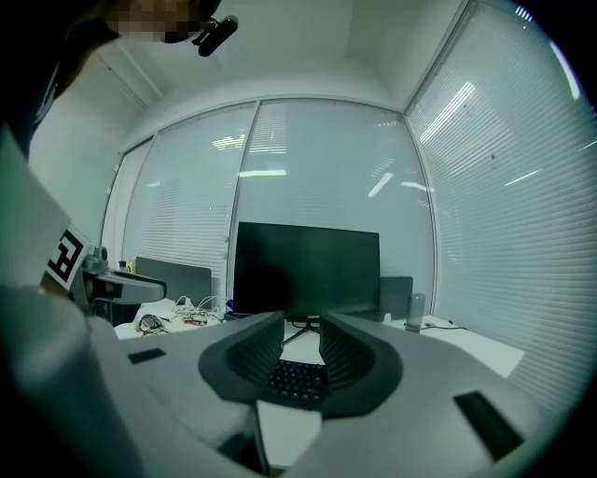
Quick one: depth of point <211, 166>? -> 80.3 cm
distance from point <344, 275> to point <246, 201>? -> 65.3 cm
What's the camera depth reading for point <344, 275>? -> 55.0 cm
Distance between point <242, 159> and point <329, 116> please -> 71.2 cm
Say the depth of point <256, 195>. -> 77.2 cm
